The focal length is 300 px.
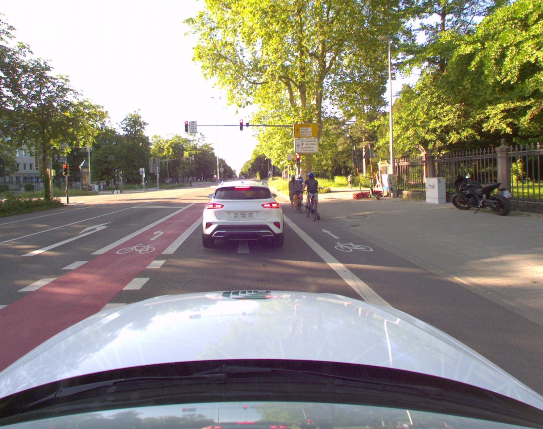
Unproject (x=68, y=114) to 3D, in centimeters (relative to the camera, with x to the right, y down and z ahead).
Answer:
(-1552, -739, 2063)

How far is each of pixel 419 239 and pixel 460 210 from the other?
4174 mm

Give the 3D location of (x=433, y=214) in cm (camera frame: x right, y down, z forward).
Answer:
(516, -5, 1029)

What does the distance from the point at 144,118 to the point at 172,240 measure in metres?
64.3

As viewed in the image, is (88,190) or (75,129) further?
(88,190)

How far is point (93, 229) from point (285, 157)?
16260 mm

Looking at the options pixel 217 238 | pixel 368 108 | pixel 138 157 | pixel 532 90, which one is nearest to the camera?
pixel 217 238

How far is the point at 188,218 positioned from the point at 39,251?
5396 millimetres

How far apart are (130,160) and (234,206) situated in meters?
60.9

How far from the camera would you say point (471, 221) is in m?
8.86

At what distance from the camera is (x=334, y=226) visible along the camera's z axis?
9748mm

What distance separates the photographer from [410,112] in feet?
60.3

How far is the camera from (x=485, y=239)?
23.0 ft

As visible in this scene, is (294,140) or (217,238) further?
(294,140)

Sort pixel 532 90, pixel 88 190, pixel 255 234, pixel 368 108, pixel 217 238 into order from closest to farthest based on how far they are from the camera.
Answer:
pixel 255 234
pixel 217 238
pixel 532 90
pixel 368 108
pixel 88 190

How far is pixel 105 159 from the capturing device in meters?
55.6

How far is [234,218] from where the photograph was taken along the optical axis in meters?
6.22

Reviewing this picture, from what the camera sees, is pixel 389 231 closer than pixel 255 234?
No

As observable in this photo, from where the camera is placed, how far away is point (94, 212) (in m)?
14.5

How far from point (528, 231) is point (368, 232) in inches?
129

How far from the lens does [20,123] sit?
17.0 metres

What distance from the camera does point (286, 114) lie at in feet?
74.7

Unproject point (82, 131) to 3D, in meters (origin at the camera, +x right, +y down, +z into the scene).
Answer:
(-13.75, -5.86, 19.93)
